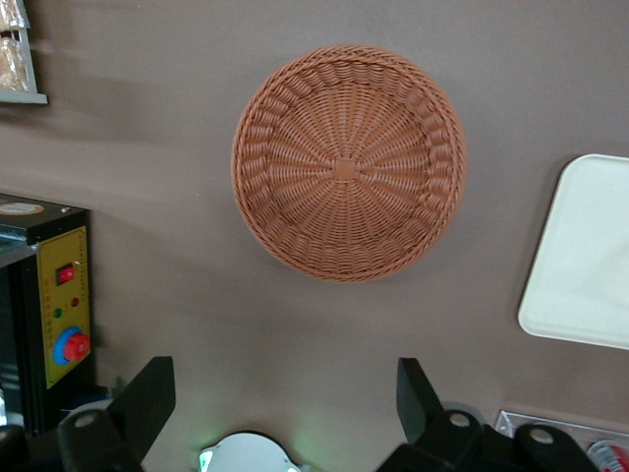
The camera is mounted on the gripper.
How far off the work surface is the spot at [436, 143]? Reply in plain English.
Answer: It's 1.0 in up.
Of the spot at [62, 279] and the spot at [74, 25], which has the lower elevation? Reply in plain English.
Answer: The spot at [74, 25] is lower.
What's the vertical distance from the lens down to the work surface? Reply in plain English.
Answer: The camera is at 21.2 in.
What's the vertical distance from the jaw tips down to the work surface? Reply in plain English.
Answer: I'd estimate 15.8 in.
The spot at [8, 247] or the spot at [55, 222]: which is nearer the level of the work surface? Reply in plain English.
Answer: It's the spot at [55, 222].
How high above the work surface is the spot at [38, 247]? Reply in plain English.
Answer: Its height is 4.4 in.
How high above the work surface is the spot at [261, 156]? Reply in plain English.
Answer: Its height is 0.8 in.
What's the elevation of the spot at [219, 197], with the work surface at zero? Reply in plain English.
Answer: Its height is 0.0 in.
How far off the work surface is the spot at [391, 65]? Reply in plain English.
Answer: Its height is 2.4 in.
